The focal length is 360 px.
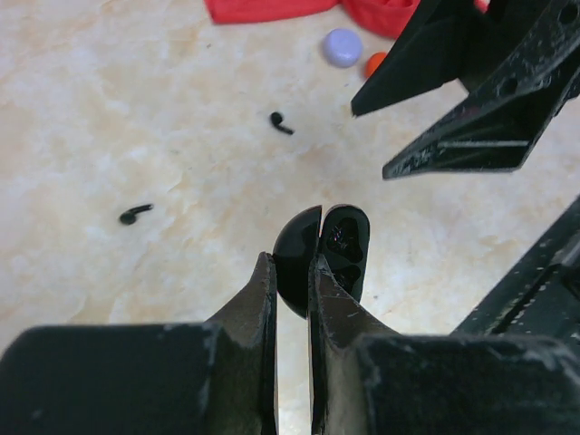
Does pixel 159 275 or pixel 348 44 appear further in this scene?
pixel 348 44

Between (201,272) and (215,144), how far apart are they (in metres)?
0.14

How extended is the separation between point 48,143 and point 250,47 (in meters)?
0.25

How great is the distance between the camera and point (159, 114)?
14.94 inches

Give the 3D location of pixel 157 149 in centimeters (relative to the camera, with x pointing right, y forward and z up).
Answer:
(-14.4, 37.0, 7.2)

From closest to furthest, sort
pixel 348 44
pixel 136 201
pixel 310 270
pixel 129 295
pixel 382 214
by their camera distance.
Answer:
pixel 310 270
pixel 129 295
pixel 136 201
pixel 382 214
pixel 348 44

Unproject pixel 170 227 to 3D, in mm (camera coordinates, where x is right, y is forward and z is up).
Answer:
(-123, 352, -9)

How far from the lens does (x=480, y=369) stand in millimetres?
32

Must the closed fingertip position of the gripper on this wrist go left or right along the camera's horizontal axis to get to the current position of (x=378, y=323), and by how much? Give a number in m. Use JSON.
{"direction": "right", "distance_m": 0.019}

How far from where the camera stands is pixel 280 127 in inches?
15.90

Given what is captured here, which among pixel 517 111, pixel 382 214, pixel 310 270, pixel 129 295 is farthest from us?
pixel 382 214

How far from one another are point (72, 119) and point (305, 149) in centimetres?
24.5

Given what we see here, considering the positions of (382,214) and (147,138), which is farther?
(382,214)

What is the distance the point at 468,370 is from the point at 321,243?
0.381 ft

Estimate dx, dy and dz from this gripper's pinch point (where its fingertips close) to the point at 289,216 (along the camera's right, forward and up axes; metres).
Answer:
(-0.006, 0.234, 0.021)

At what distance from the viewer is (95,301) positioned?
32.1 cm

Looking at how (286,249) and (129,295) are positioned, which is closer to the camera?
(286,249)

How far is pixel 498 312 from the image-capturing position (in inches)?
16.22

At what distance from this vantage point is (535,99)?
173 mm

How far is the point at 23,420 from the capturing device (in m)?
0.03

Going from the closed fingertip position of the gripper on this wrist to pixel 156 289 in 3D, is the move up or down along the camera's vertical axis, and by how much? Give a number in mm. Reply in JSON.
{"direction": "down", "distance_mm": 49}

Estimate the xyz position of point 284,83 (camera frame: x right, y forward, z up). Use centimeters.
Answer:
(-1.3, 42.5, 16.1)

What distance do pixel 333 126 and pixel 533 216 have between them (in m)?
0.29

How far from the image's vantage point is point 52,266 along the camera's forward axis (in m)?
0.32

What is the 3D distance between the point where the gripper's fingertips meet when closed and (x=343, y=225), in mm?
26

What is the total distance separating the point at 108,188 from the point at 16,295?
0.400 feet

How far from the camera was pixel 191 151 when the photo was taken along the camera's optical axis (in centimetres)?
37.7
